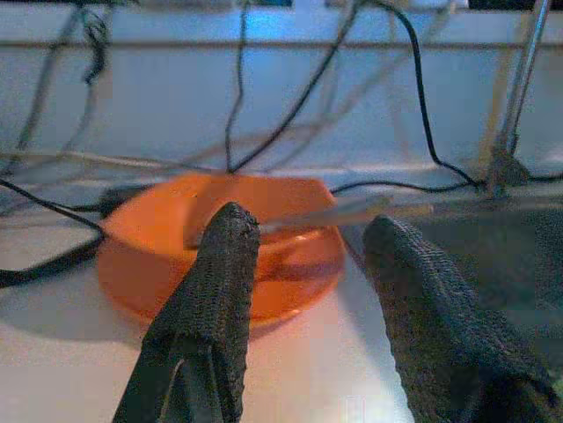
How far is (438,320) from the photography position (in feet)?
0.210

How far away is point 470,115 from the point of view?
49.7 centimetres

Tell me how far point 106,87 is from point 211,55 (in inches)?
5.08

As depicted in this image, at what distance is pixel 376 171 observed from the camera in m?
0.510

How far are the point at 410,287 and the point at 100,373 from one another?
21.8 centimetres

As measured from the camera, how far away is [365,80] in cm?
44.8

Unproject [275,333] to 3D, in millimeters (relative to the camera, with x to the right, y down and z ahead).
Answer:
(-6, 84, 250)

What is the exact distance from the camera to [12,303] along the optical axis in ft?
0.931

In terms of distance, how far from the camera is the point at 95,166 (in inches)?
17.36

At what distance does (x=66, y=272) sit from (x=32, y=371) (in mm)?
122

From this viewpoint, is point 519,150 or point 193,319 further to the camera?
point 519,150

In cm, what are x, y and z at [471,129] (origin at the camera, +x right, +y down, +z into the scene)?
(26.8, -12.1, 50.6)

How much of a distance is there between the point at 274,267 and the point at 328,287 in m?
0.062

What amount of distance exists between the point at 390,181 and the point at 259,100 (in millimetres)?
221

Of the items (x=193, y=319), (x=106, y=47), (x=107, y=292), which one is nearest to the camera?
(x=193, y=319)

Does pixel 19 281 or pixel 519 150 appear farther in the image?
pixel 519 150

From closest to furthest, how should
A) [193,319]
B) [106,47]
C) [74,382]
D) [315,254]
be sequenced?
[193,319], [74,382], [315,254], [106,47]

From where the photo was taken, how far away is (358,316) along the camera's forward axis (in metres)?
0.269

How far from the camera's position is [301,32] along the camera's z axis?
411 millimetres

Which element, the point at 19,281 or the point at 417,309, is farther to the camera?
the point at 19,281

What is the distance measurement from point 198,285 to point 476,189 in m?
0.545

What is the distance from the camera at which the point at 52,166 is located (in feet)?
1.420

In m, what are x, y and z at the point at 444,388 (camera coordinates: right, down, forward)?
(0.028, 0.030, 0.062)
